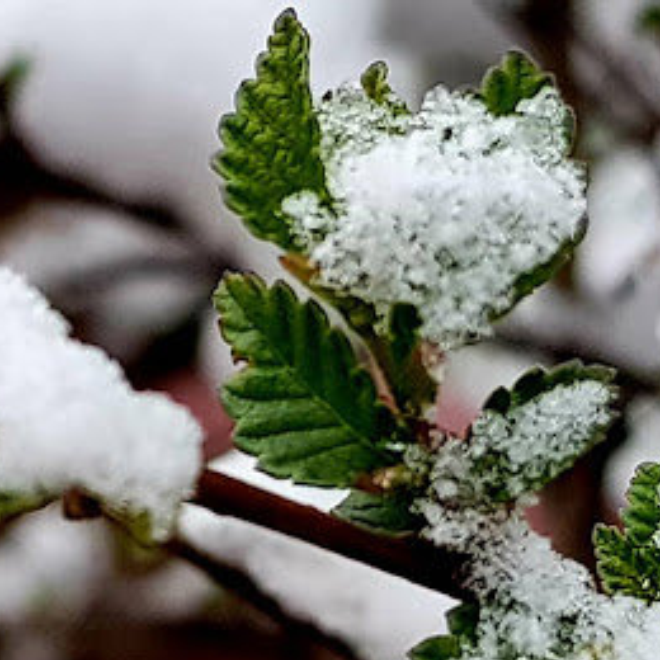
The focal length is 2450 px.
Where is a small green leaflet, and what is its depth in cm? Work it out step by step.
Location: (272, 138)
Endpoints: (260, 237), (288, 11)
Size in the image = √((288 − 260)² + (237 − 11)²) = 228 px
Real size ≈ 2.1 cm
Distance = focal length × real size / size in the image = 2450 × 2.1 / 228 = 22.6 cm
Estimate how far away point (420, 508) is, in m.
0.22
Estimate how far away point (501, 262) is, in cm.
22.6
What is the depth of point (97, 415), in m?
0.23
